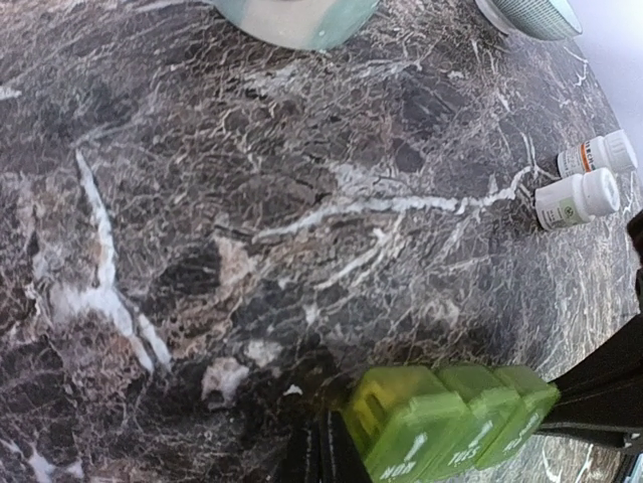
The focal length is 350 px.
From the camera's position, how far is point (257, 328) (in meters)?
0.101

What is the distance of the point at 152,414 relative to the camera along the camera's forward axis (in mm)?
83

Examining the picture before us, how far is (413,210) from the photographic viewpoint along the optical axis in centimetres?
13.5

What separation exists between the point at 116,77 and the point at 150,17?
0.033 meters

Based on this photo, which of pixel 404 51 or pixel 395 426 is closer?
pixel 395 426

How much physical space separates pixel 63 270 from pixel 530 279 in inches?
8.21

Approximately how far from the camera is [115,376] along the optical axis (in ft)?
0.267

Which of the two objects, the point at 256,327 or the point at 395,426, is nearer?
the point at 395,426

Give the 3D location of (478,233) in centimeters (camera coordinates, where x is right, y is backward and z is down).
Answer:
(7.8, -15.0, -0.4)

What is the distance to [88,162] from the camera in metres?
0.089

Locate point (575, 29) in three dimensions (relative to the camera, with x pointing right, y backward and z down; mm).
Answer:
(195, -170, -158)

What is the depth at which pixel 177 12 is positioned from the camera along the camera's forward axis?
11.0cm

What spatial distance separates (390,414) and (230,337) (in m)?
0.050

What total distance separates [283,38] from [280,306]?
0.102 metres

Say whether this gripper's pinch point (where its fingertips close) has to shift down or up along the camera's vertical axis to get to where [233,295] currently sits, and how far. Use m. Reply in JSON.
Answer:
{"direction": "up", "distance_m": 0.038}

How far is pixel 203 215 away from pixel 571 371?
0.508 feet

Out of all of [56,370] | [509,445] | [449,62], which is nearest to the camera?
[56,370]

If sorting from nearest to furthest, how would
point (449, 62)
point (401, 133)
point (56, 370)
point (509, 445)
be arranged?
point (56, 370), point (509, 445), point (401, 133), point (449, 62)

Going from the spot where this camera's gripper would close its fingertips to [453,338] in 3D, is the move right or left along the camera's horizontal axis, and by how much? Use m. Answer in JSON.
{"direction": "right", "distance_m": 0.056}

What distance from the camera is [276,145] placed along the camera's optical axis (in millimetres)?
116

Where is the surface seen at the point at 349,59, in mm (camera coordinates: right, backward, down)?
(16, -139, -82)

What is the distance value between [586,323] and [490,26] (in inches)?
9.44

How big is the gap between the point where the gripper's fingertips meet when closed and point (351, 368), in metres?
0.024

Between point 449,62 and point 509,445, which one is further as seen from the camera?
point 449,62

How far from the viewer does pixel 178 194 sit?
0.099 meters

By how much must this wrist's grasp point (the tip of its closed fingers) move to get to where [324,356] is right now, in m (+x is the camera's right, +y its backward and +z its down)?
(0.001, -0.015, -0.017)

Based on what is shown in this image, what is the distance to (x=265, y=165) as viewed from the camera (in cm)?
11.3
